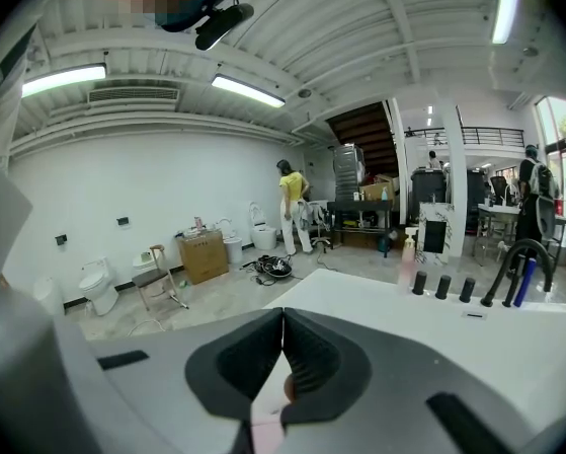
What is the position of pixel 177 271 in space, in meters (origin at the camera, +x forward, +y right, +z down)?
(2.397, -1.922, 0.787)

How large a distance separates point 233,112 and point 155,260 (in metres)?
3.044

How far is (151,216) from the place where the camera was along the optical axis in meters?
2.092

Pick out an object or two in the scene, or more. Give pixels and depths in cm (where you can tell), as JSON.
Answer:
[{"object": "loose toilet", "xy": [94, 280]}, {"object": "cardboard box", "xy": [204, 254], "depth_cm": 201.5}]

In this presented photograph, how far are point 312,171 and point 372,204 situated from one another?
10.766 feet

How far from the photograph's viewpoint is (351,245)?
9.146ft

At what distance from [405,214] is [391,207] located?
0.384m

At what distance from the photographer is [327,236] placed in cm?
312.3

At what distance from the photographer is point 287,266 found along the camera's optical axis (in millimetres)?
1995

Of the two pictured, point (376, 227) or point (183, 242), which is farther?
point (376, 227)

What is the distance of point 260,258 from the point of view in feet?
8.196

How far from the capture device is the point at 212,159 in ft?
9.052

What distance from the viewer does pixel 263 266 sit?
81.21 inches

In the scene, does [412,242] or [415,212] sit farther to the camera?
[415,212]

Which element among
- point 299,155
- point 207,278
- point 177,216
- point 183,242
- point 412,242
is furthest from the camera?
point 299,155

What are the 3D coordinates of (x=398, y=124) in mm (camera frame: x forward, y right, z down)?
(2040, 2034, -1851)

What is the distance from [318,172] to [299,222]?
10.760 feet

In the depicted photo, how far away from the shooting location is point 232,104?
240.9 centimetres
